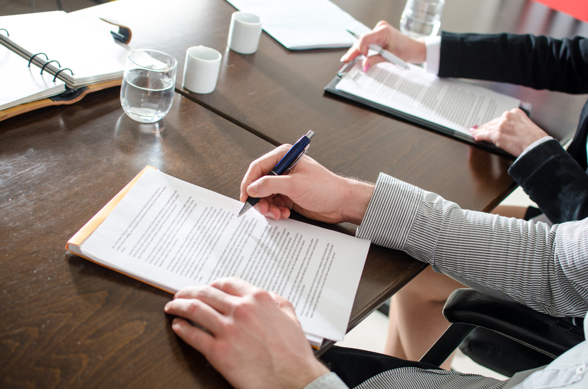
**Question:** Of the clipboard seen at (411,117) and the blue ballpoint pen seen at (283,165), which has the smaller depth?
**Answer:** The blue ballpoint pen

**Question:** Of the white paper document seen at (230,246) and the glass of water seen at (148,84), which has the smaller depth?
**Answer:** The white paper document

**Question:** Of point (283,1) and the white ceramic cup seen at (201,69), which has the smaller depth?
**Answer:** The white ceramic cup seen at (201,69)

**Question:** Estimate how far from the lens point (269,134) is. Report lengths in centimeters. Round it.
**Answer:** 78 centimetres

